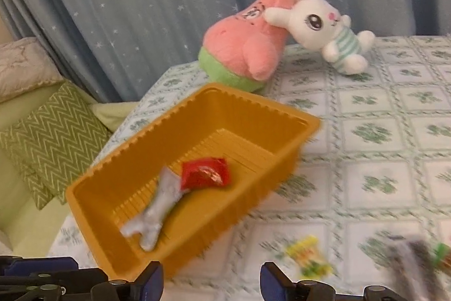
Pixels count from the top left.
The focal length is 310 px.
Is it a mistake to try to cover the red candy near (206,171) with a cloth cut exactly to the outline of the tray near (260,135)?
No

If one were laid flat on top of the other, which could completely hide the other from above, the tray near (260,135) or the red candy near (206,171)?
The tray

